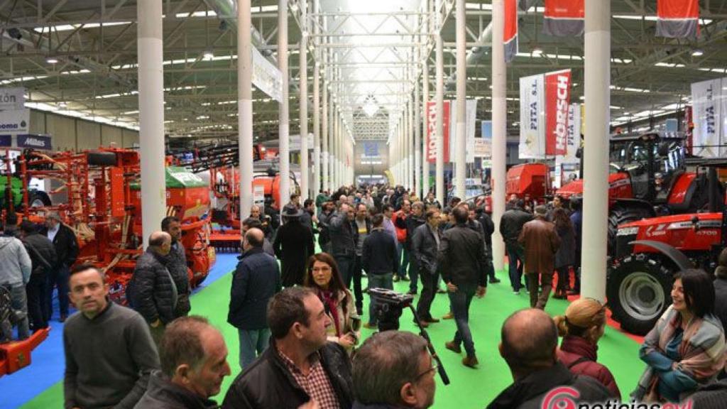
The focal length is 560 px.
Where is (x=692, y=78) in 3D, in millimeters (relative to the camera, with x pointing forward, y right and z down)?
(29781, 17365, -6650)

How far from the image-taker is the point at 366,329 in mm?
7812

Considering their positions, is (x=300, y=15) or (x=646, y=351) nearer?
(x=646, y=351)

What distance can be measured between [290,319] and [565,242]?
7755 mm

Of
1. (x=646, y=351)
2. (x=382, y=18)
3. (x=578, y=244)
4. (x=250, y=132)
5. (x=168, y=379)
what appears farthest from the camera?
(x=382, y=18)

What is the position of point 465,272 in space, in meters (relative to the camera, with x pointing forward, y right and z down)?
(6.27, 1.13, 0.75)

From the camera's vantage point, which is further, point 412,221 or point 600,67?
point 412,221

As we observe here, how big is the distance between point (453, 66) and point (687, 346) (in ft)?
91.1

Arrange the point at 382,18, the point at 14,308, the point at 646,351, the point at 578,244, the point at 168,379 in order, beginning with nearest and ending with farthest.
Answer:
the point at 168,379
the point at 646,351
the point at 14,308
the point at 578,244
the point at 382,18

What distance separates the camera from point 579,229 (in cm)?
970

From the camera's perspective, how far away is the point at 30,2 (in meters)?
16.8

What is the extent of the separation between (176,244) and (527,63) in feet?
88.1

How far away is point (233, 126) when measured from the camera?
49.2 meters

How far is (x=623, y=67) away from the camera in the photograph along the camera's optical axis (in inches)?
946

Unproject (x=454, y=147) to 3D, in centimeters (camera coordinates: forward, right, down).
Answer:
(1992, 322, -202)

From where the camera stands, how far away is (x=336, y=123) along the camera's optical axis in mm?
44469

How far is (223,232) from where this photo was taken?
56.7 ft

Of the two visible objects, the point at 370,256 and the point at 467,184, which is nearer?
the point at 370,256

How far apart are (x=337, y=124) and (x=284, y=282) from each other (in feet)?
127

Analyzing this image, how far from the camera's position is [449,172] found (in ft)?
141

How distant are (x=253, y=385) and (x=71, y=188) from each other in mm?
9119

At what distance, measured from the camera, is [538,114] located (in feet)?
43.0

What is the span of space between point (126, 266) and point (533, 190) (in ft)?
38.5
